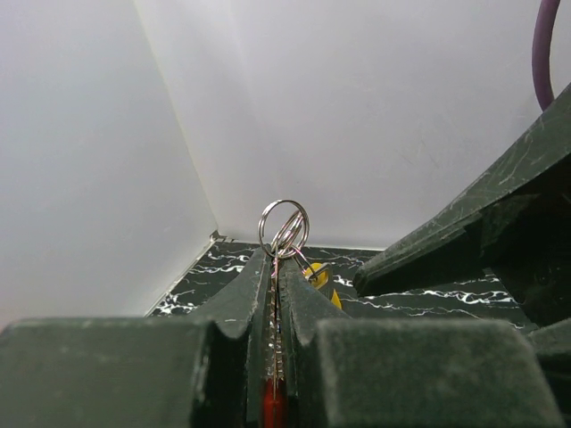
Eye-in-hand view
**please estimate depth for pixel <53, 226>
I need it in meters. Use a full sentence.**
The z-distance from the camera to pixel <53, 226> is 0.629 m.

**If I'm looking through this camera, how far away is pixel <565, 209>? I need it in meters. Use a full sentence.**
Pixel <565, 209> lies at roughly 0.140 m from the camera.

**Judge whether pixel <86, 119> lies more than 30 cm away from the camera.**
yes

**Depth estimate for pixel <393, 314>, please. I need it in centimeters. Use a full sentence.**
Pixel <393, 314> has a depth from the camera of 60.7 cm.

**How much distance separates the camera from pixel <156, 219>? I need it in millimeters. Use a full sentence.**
The camera is separated from pixel <156, 219> by 834 mm.

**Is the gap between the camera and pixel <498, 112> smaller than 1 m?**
yes

